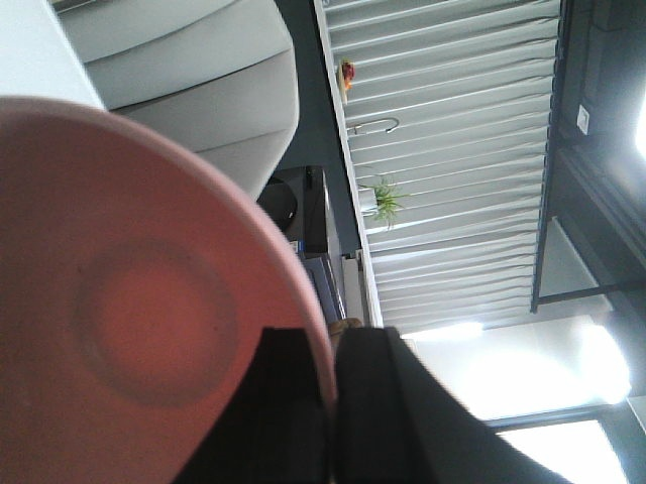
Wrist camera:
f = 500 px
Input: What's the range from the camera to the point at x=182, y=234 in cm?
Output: About 14.6 centimeters.
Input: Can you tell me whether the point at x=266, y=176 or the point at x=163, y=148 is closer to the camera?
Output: Going with the point at x=163, y=148.
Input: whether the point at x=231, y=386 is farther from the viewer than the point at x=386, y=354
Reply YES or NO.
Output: YES.
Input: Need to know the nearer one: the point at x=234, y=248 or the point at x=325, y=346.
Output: I'd say the point at x=325, y=346.
